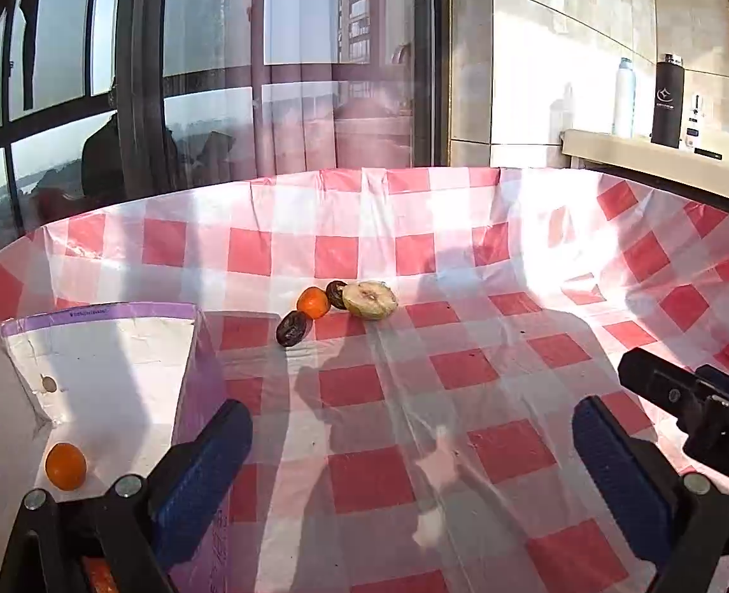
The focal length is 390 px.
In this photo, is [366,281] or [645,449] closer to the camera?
[645,449]

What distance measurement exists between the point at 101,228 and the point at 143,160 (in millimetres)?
119

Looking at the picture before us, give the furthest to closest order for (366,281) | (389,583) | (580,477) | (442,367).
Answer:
(366,281)
(442,367)
(580,477)
(389,583)

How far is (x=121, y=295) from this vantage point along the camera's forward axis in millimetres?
420

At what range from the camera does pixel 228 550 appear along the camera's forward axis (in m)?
0.21

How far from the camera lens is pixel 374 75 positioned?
688mm

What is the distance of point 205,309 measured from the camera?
45.6cm

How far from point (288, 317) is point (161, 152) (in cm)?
30.7

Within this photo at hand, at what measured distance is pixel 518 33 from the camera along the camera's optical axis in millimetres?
553

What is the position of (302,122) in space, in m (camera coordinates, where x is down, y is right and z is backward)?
(-0.333, -0.127, -0.702)

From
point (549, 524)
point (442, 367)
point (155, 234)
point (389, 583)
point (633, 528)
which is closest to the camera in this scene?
point (633, 528)

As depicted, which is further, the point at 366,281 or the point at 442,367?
the point at 366,281

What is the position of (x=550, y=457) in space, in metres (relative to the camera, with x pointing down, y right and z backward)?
(0.127, 0.141, -0.263)

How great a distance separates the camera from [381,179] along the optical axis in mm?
477

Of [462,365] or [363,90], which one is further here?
[363,90]

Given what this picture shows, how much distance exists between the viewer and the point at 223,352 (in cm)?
42.0

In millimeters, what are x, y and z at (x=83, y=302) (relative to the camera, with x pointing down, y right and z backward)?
(8, -354, -398)

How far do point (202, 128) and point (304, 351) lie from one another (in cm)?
38.5

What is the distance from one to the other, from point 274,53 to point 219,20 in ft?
0.47

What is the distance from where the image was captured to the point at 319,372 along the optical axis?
38.5 cm

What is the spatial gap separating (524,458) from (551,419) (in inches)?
2.10

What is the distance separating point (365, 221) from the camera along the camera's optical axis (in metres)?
0.49

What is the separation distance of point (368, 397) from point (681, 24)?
53.71 inches
